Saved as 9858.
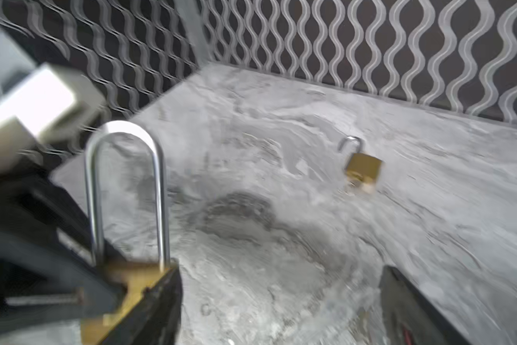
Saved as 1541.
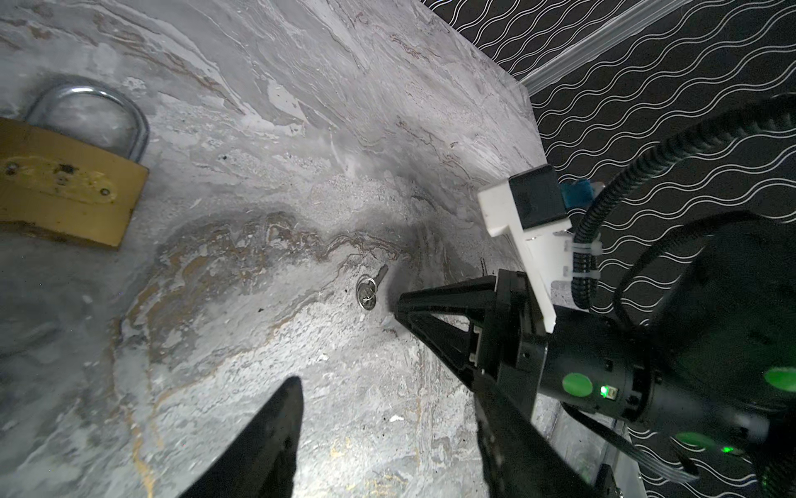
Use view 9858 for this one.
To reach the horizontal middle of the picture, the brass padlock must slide left.
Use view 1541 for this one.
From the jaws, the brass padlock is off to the left as seen in the photo.
